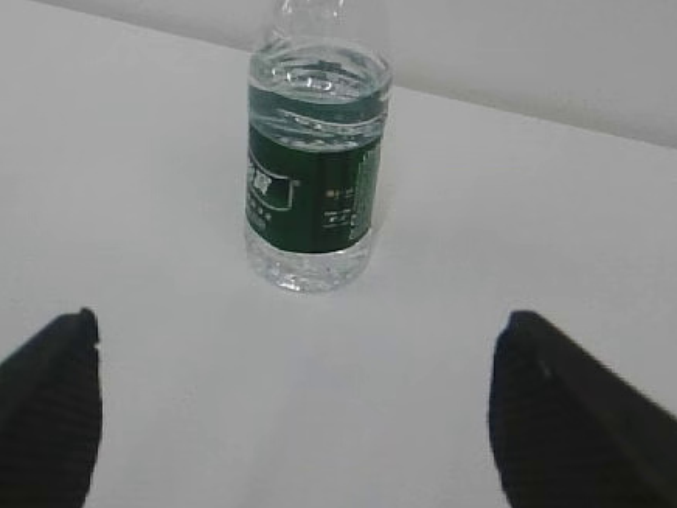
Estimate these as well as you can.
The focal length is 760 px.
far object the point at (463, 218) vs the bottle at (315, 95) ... The point at (463, 218)
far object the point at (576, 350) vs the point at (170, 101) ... The point at (170, 101)
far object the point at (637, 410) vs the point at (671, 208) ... The point at (671, 208)
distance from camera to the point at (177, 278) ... 36 cm
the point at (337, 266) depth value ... 35 cm
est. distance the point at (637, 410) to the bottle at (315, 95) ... 22 cm
